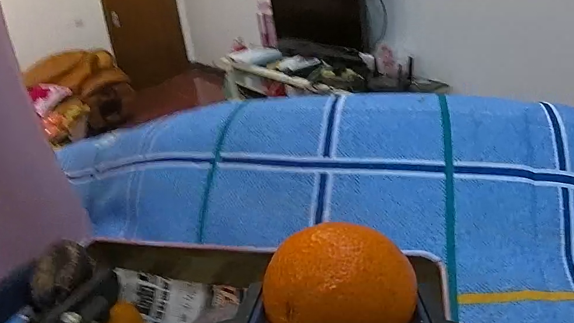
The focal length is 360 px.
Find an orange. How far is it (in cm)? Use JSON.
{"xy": [339, 288], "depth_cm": 9.4}
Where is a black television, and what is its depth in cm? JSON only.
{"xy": [317, 3], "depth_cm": 160.4}
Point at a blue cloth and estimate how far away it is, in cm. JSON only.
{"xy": [547, 214], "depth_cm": 19.4}
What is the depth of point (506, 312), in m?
0.166
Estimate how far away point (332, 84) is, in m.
1.472
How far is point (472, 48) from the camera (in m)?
1.238
